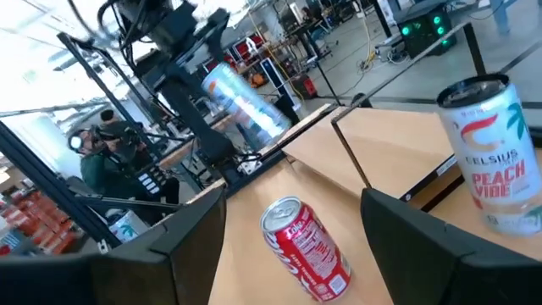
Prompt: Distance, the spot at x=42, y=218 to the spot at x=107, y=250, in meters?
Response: 4.575 meters

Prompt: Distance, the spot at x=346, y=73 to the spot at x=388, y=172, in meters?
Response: 4.382 meters

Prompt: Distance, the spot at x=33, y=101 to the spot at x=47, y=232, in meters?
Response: 1.914 meters

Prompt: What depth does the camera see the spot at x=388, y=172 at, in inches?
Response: It's roughly 15.5 inches from the lens.

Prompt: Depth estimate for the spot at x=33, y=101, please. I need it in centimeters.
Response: 380.4 centimeters.

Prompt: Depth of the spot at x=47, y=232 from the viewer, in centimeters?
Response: Roughly 405.0 centimeters.

